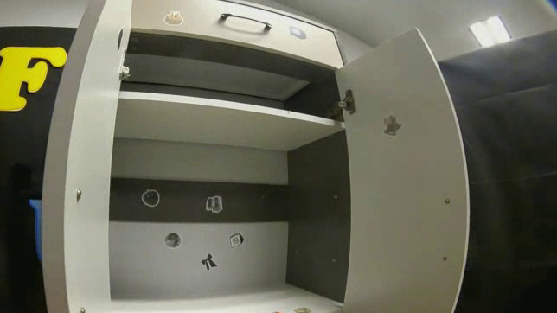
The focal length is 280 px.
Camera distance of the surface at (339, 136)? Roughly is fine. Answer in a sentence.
The surface at (339, 136) appears at a camera distance of 63 centimeters.

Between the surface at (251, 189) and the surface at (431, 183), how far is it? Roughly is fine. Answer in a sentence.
The actual distance between the surface at (431, 183) and the surface at (251, 189) is close to 48 centimeters.

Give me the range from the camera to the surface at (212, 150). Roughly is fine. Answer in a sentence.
The camera is separated from the surface at (212, 150) by 72 centimeters.

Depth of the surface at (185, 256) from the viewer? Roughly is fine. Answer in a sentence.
Along the camera's viewing axis, the surface at (185, 256) is 62 centimeters out.

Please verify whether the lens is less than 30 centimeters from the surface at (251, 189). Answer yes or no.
No.

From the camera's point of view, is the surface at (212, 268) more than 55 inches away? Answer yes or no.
No.

